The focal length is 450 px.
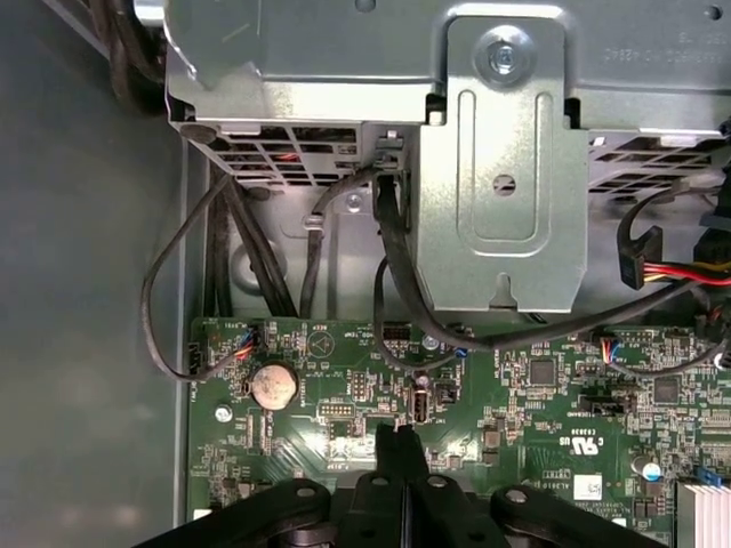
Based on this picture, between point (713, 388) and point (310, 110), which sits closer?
point (310, 110)

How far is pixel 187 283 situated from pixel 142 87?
0.297 ft

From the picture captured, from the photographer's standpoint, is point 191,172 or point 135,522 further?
point 191,172

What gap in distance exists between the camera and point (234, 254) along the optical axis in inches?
8.94

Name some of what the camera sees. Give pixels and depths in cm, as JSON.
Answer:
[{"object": "coin battery", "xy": [275, 386], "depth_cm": 20.4}, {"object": "metal drive cage", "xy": [504, 171], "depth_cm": 12.9}]

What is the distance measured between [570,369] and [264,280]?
15.1 centimetres

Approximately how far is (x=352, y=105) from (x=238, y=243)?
11.7 centimetres

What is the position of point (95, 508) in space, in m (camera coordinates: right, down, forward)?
(-0.085, 0.072, 0.143)

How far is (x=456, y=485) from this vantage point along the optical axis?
11.1 centimetres

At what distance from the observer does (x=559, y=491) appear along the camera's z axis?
21.1 centimetres

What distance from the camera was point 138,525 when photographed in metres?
0.171

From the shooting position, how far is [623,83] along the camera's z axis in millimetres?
130

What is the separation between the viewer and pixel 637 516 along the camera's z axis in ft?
0.688

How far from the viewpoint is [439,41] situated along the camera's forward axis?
0.131 meters

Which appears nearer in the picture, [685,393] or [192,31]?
[192,31]

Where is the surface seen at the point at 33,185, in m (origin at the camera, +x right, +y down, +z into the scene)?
(-0.084, -0.025, 0.114)

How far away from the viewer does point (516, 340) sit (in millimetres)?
199
